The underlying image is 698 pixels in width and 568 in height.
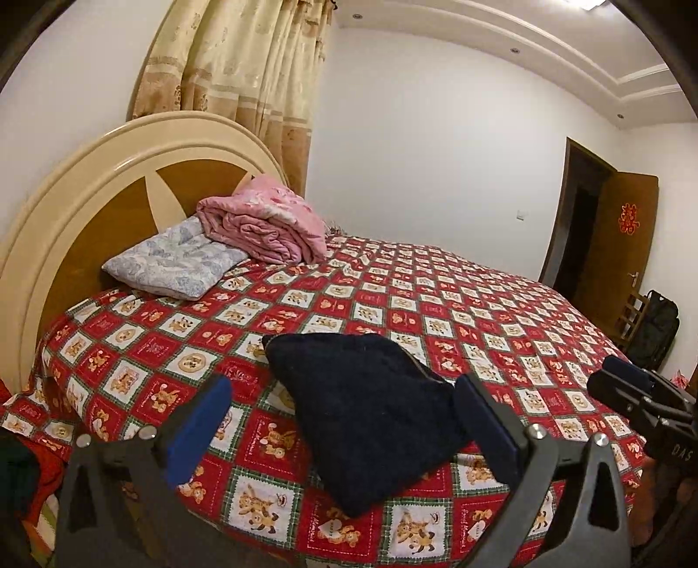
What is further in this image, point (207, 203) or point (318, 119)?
point (318, 119)

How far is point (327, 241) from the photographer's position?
1.37 metres

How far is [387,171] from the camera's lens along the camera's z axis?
2.10 meters

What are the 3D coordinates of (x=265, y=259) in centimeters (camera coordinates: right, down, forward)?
(-27.0, -13.3, 91.1)

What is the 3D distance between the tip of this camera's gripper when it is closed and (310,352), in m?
0.27

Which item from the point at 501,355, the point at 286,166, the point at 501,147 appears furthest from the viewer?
the point at 501,147

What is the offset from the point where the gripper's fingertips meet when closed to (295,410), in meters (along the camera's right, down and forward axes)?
(-0.060, 0.114, 0.197)

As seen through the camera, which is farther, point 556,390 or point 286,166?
point 286,166

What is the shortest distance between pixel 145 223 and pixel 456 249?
235.4 cm

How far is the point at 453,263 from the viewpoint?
1428 millimetres

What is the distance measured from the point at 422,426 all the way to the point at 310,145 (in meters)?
2.29

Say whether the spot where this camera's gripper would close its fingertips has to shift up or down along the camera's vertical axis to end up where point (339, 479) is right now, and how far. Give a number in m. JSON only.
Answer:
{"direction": "down", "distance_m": 0.157}

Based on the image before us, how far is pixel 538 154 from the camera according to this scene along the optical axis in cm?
177.9

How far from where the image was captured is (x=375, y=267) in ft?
3.50

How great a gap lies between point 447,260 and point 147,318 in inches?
56.96

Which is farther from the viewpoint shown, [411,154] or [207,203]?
[411,154]

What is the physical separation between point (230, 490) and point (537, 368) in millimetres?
711

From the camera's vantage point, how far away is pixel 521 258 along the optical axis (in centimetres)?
220.2

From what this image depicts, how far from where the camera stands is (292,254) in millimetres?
929

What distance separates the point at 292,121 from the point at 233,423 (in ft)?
5.58

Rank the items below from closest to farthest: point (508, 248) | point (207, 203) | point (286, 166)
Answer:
point (207, 203), point (286, 166), point (508, 248)

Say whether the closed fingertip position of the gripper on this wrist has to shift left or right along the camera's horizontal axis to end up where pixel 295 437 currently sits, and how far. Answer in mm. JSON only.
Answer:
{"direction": "left", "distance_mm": 61}

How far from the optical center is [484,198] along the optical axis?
2072mm

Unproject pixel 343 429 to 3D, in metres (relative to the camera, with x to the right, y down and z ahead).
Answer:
(0.003, 0.151, 0.280)

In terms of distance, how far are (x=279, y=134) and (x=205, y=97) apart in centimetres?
72.5

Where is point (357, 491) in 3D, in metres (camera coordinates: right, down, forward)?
(0.017, 0.199, 0.222)

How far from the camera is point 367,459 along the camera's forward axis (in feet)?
0.82
